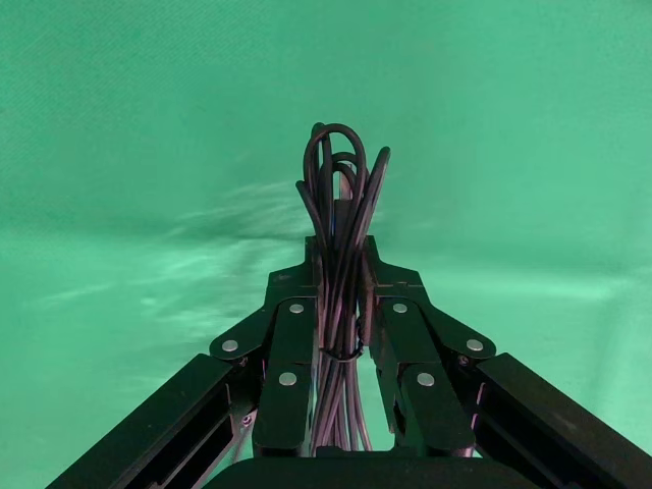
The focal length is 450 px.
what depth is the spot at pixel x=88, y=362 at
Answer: About 8in
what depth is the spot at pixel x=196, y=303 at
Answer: About 8in
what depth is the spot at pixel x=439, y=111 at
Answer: About 8in
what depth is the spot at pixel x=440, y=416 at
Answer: About 3in
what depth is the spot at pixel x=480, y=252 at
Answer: About 9in
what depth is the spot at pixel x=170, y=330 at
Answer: About 8in
